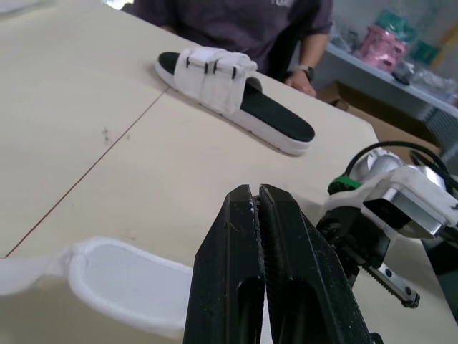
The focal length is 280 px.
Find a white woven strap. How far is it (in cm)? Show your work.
Position in the image: (210, 74)
Edges: (178, 60), (244, 88)
Size in pixels = sqrt((244 - 178)^2 + (88 - 60)^2) = 72 px
Actual size ≈ 9.8 cm
Distance = focal length * actual size / size in pixels = 280 * 9.8 / 72 = 38.1 cm
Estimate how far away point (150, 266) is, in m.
0.166
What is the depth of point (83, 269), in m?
0.145
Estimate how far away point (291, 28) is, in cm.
83.6
